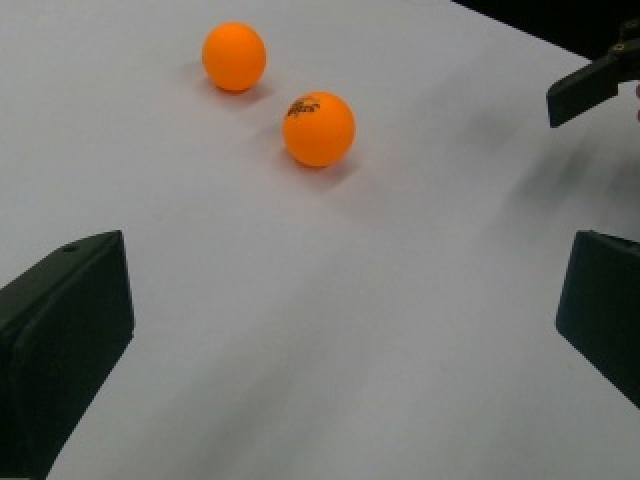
<question>Which sits closer to the camera, the surface at (x=33, y=453) or the surface at (x=181, y=165), in this frame?</question>
<answer>the surface at (x=33, y=453)</answer>
<question>Which sits closer to the camera, the surface at (x=569, y=87) or the surface at (x=525, y=377), in this frame?</question>
<answer>the surface at (x=525, y=377)</answer>
<question>Which sits closer to the camera, the surface at (x=303, y=323) or the surface at (x=101, y=143), in this frame?</question>
<answer>the surface at (x=303, y=323)</answer>
<question>What's the range from the camera to the surface at (x=189, y=137)?</question>
<answer>approx. 24.7 centimetres</answer>
<question>How long would a straight line from the surface at (x=101, y=143) to the surface at (x=525, y=377) be?</question>
<answer>approx. 24.1 centimetres</answer>
